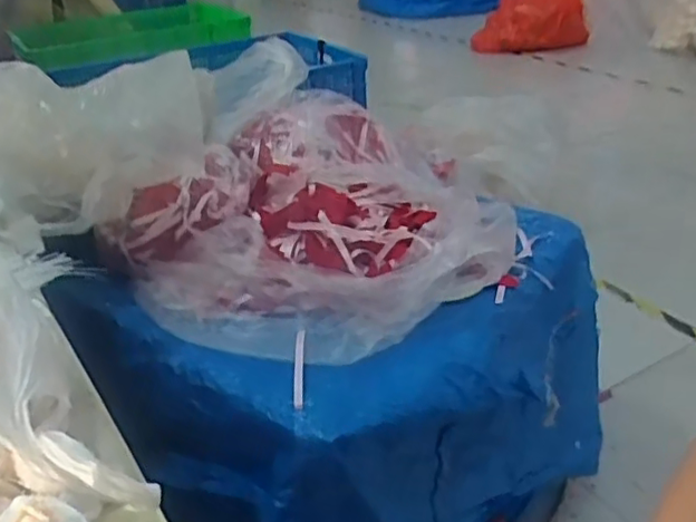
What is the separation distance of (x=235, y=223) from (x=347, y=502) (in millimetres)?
414

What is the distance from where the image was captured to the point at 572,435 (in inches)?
45.36

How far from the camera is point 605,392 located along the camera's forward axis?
154.6cm

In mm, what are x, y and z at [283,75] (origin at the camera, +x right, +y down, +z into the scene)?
(-115, -333, 1213)

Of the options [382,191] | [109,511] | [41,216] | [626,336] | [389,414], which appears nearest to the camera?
[109,511]

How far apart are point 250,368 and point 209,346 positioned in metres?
0.07

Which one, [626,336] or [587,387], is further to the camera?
[626,336]

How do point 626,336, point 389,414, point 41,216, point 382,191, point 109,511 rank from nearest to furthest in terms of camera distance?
1. point 109,511
2. point 389,414
3. point 41,216
4. point 382,191
5. point 626,336

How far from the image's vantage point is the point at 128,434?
922 mm

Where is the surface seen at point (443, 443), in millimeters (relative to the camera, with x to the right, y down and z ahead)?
(132, 252, 934)

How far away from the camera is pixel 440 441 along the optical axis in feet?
3.04

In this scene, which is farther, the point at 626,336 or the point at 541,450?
the point at 626,336

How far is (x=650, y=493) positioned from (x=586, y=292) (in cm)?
47.0

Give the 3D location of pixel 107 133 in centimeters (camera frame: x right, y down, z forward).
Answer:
(-31.4, -16.7, 88.4)

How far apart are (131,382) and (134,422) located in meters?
0.06

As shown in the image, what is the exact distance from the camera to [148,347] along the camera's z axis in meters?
0.89

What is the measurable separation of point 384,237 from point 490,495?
0.43 m

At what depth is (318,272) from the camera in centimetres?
91.7

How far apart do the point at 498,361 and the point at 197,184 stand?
0.50 metres

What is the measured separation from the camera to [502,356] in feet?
2.88

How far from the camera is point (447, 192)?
3.304ft

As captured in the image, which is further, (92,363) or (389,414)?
(92,363)

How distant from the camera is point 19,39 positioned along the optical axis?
98.85 inches
